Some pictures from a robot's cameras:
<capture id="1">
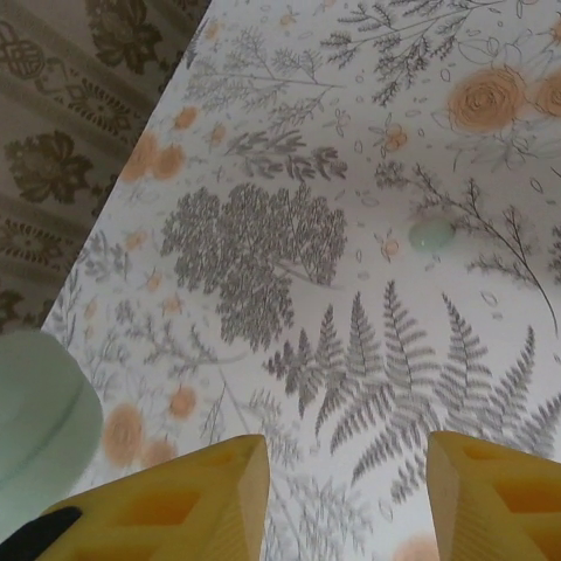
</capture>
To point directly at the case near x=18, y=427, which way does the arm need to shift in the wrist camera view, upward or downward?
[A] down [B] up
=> B
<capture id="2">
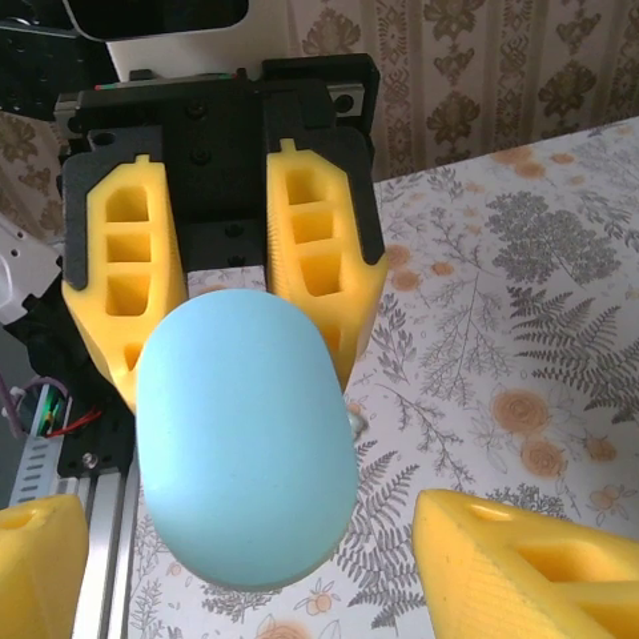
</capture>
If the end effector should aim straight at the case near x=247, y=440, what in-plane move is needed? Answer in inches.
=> 0.0 inches to the left and 0.6 inches up
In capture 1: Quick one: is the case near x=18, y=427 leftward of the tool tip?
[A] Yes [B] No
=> A
